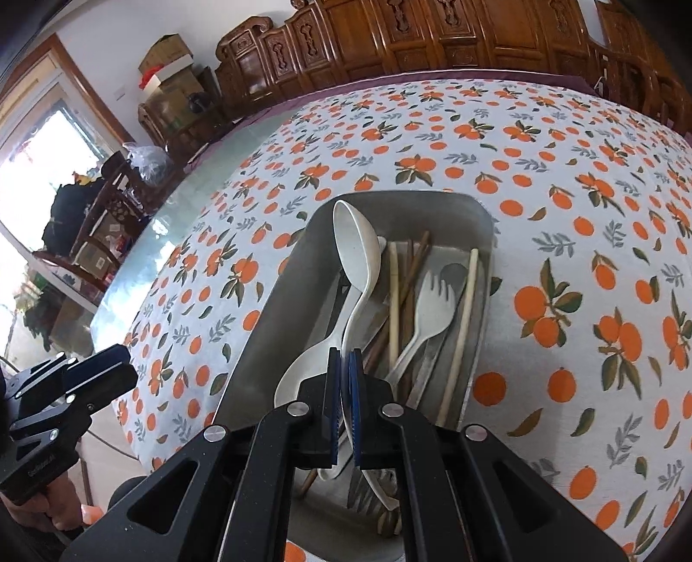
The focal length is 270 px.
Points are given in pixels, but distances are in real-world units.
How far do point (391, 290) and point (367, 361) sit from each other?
0.051 m

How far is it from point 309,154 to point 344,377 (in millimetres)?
370

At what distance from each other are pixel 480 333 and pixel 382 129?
331 millimetres

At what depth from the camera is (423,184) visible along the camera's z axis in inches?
9.56

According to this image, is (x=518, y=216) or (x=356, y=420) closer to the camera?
(x=356, y=420)

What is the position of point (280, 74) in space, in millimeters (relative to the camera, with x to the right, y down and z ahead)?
(-369, -1240, 1112)

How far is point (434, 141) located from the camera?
0.279 m

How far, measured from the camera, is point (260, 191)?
1.208 feet

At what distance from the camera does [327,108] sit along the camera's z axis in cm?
49.5

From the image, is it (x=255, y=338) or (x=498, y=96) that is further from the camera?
(x=498, y=96)

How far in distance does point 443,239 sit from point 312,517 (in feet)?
0.712

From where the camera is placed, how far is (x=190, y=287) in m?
0.309

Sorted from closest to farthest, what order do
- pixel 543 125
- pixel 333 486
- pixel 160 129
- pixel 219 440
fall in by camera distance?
pixel 219 440 → pixel 333 486 → pixel 543 125 → pixel 160 129

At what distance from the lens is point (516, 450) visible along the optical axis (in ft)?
0.349

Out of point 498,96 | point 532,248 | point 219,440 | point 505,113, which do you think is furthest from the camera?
point 498,96

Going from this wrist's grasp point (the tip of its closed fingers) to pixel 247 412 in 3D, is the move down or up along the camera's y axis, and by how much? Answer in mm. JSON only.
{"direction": "down", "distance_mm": 38}

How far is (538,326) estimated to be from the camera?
13.7cm

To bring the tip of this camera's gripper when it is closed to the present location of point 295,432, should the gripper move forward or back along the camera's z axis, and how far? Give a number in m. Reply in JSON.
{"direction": "back", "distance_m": 0.060}

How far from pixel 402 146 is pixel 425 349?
0.257m

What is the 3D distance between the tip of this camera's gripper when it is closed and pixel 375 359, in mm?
44

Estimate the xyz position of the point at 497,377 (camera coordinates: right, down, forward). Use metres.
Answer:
(0.091, 0.051, 0.134)

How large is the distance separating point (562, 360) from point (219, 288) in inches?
12.75

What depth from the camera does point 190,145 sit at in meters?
1.320

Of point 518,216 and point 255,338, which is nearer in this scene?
point 255,338

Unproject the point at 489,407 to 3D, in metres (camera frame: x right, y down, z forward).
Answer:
(0.084, 0.067, 0.127)

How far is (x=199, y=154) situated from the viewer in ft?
4.086

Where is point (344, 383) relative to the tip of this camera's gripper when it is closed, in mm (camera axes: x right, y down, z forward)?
(-1, 3, -20)
